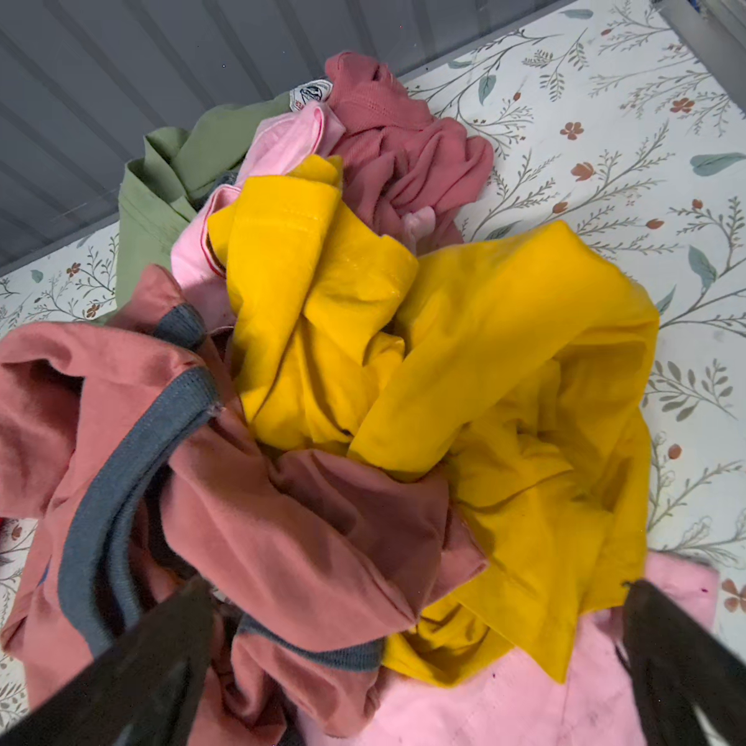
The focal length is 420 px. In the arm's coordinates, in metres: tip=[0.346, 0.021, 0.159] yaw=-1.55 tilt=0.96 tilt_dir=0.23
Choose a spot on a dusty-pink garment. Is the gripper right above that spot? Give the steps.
Dusty-pink garment: pixel (508, 708)
Spot straight below the gripper: (488, 593)
Gap right in the picture ≈ 0.003 m
Gap up in the picture ≈ -0.044 m
Picture right, in the arm's axes = (cos(yaw), sin(yaw)) = (cos(-1.55), sin(-1.55)) = (0.021, -1.000)
Picture up, in the arm's axes = (-sin(yaw), cos(yaw)) = (1.000, 0.021)
Move = gap right × picture right + gap up × picture up = 0.003 × (0.021, -1.000) + (-0.044) × (1.000, 0.021) = (-0.044, -0.004) m
Goal = tip + move = (0.346, 0.021) + (-0.044, -0.004) = (0.302, 0.017) m
Distance to move = √((-0.044)² + (-0.004)²) = 0.044 m
Lined up (within 0.02 m)? 0.044 ≥ 0.02, so no
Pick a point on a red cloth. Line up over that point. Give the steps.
Red cloth: pixel (413, 161)
Spot straight below the gripper: (488, 593)
Gap right in the picture ≈ -0.029 m
Gap up in the picture ≈ 0.254 m
Picture right, in the arm's axes = (cos(yaw), sin(yaw)) = (cos(-1.55), sin(-1.55)) = (0.021, -1.000)
Picture up, in the arm's axes = (-sin(yaw), cos(yaw)) = (1.000, 0.021)
Move = gap right × picture right + gap up × picture up = -0.029 × (0.021, -1.000) + 0.254 × (1.000, 0.021) = (0.253, 0.034) m
Goal = tip + move = (0.346, 0.021) + (0.253, 0.034) = (0.599, 0.055) m
Distance to move = √(0.253² + 0.034²) = 0.255 m
Lined up already (within 0.02 m)? 0.255 ≥ 0.02, so no
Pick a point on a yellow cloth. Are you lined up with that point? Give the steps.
Yellow cloth: pixel (524, 327)
Spot straight below the gripper: (488, 593)
Gap right in the picture ≈ 0.032 m
Gap up in the picture ≈ 0.097 m
Picture right, in the arm's axes = (cos(yaw), sin(yaw)) = (cos(-1.55), sin(-1.55)) = (0.021, -1.000)
Picture up, in the arm's axes = (-sin(yaw), cos(yaw)) = (1.000, 0.021)
Move = gap right × picture right + gap up × picture up = 0.032 × (0.021, -1.000) + 0.097 × (1.000, 0.021) = (0.098, -0.030) m
Goal = tip + move = (0.346, 0.021) + (0.098, -0.030) = (0.444, -0.009) m
Distance to move = √(0.098² + (-0.030)²) = 0.102 m
Lined up (within 0.02 m)? 0.102 ≥ 0.02, so no
